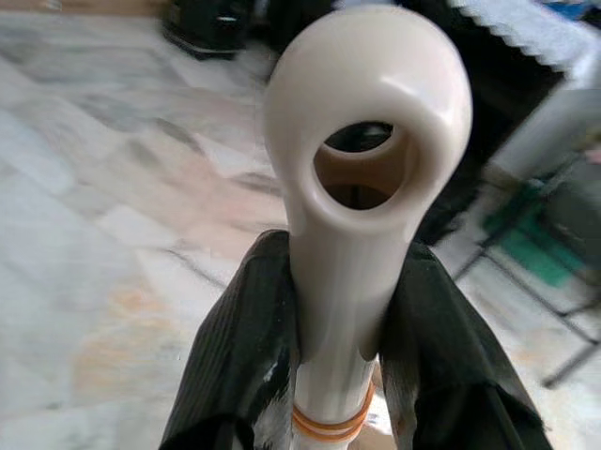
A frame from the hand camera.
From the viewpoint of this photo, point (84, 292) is seventy-seven centimetres away.
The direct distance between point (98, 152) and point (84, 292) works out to forty-one centimetres.
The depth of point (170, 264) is eighty-seven centimetres.
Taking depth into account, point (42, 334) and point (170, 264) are twenty-seven centimetres apart.
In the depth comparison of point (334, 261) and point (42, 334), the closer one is point (334, 261).
